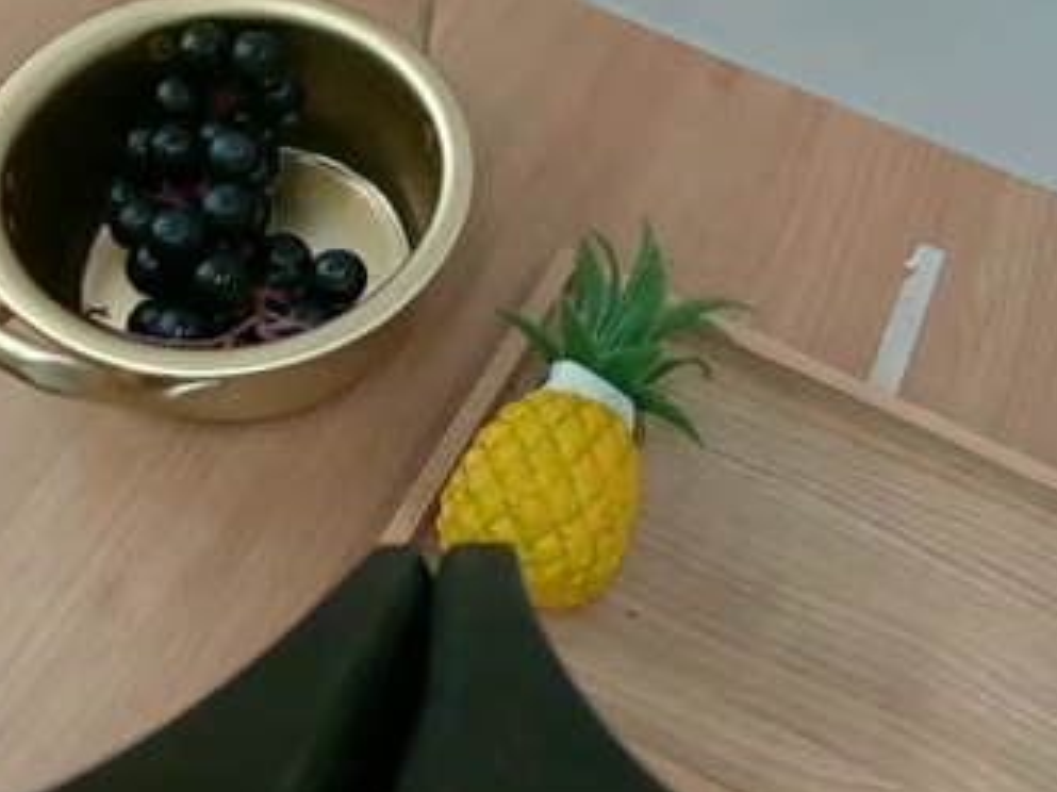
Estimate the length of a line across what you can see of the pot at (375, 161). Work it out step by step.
Physical size ≈ 15.7 cm
Edges: (130, 4), (291, 411)
Size in the image = √((291 − 130)² + (411 − 4)²) = 438 px
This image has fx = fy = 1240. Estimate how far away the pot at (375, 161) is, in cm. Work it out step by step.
Distance from the camera = focal length × physical size ÷ size in the image = 1240 × 15.7 ÷ 438 = 44.4 cm
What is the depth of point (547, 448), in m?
0.367
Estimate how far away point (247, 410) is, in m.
0.417
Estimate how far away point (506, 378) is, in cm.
42.7
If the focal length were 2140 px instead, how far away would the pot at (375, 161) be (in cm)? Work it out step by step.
Distance from the camera = focal length × physical size ÷ size in the image = 2140 × 15.7 ÷ 438 = 76.7 cm
